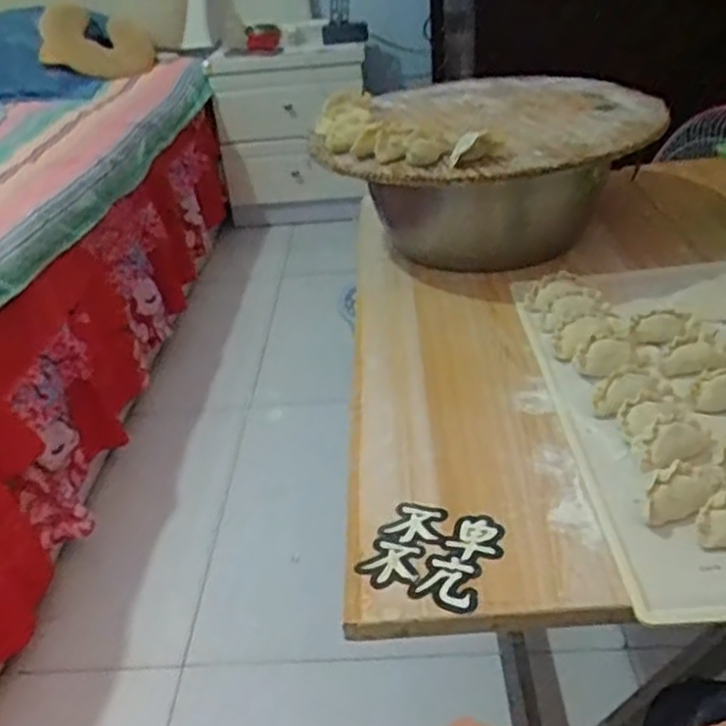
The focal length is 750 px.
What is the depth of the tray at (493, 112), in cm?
76.1
